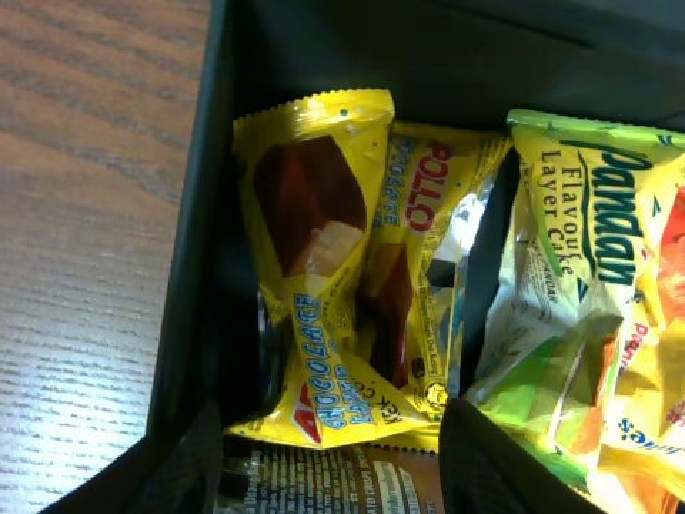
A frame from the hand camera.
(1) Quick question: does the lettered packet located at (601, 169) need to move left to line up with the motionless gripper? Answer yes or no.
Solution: Yes
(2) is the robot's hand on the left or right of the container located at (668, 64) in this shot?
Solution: left
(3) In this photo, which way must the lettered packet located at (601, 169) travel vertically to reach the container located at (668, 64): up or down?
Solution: up
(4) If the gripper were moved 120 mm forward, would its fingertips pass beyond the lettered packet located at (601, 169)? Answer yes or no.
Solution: Yes
